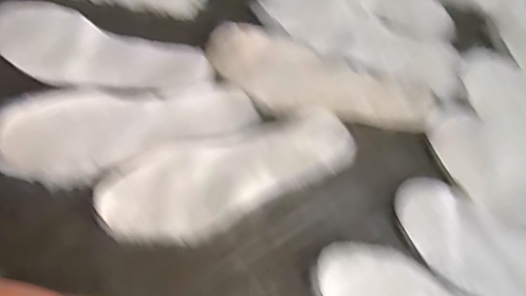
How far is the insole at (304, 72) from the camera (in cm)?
51.4
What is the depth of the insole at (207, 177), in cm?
47.2
